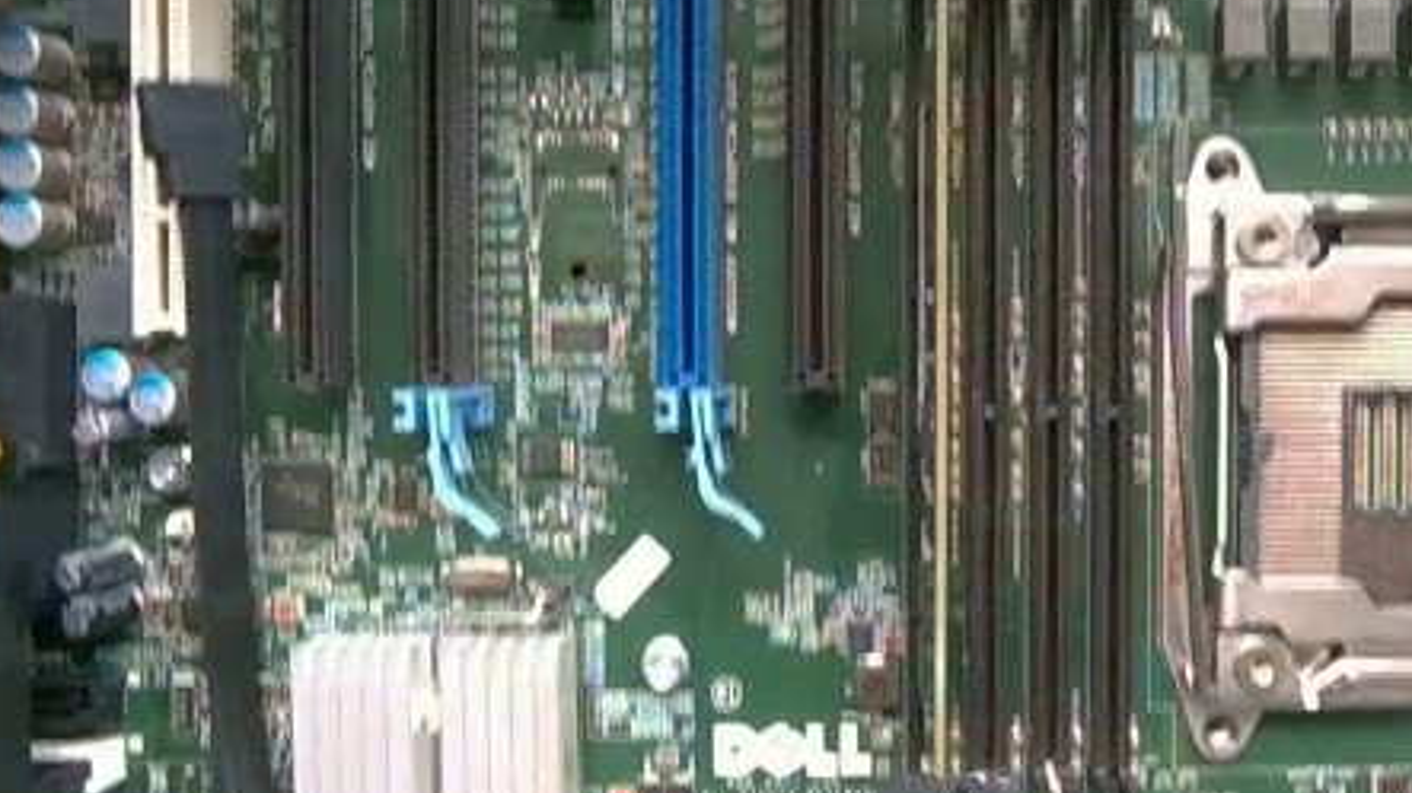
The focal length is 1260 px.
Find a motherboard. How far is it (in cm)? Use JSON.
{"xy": [597, 160], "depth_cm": 20.8}
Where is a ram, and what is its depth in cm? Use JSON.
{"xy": [938, 351], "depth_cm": 20.3}
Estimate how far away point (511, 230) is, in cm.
20.8
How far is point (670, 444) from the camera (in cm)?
20.9
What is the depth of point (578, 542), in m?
0.209
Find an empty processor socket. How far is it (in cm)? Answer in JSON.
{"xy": [1394, 453], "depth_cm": 20.7}
